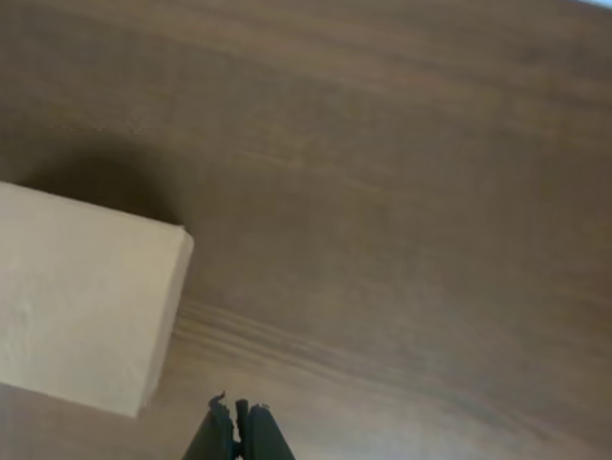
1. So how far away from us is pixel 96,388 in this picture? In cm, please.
32.5 cm.
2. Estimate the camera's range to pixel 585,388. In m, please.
0.486 m.
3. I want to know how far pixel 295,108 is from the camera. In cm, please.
48.2 cm.
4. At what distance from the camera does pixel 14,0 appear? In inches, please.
18.0 in.
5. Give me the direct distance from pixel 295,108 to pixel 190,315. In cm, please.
21.7 cm.
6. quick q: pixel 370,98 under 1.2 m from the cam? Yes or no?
Yes.
